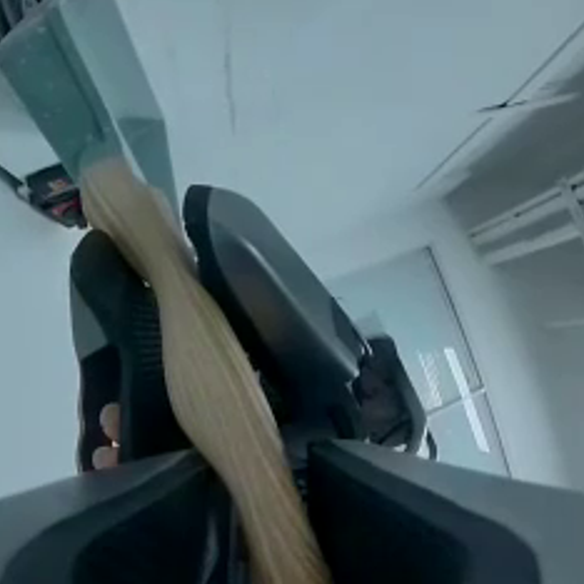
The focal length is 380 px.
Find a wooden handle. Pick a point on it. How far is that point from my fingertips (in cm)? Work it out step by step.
Where the fingertips would meet: pixel (280, 442), depth ≈ 11.0 cm
Wooden handle: pixel (210, 380), depth ≈ 9.1 cm
Forward = object depth − fingertip depth = 9.1 − 11.0 = -1.9 cm
Right of the fingertips ≈ -1.9 cm
Down from the fingertips ≈ -2.6 cm
Total distance = √(forward² + right² + down²) = √((-1.9)² + (-1.9)² + (-2.6)²) = 3.7 cm
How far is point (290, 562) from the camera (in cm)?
7.8
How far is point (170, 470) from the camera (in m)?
0.080
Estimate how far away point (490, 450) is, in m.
2.225
